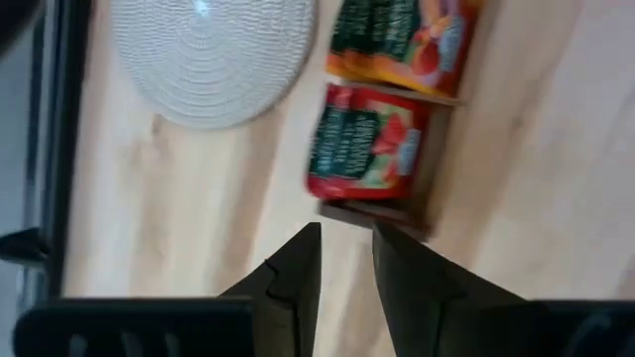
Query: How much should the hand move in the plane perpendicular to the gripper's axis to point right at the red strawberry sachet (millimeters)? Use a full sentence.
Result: To center the red strawberry sachet on the tool axis, the gripper moves 19 mm right and 16 mm up.
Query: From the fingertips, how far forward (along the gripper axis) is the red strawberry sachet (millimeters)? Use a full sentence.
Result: Looking down the gripper's axis, the fingertips are behind the red strawberry sachet by 93 mm.
